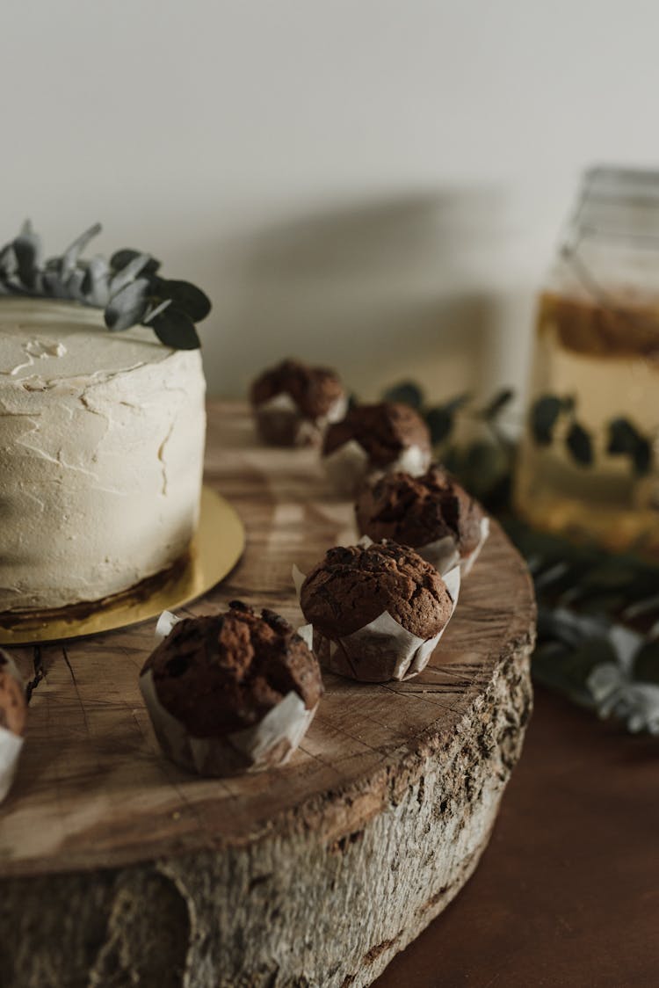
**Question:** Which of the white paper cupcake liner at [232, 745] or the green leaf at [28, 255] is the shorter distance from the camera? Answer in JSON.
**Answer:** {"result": "white paper cupcake liner"}

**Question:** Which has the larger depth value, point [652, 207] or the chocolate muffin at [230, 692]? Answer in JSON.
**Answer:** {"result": "point [652, 207]"}

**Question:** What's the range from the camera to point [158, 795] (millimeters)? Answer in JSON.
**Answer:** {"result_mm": 538}

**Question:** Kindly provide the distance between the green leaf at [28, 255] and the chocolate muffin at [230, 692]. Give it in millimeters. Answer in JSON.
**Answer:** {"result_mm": 258}

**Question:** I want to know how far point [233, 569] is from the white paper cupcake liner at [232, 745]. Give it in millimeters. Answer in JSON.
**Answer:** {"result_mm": 155}

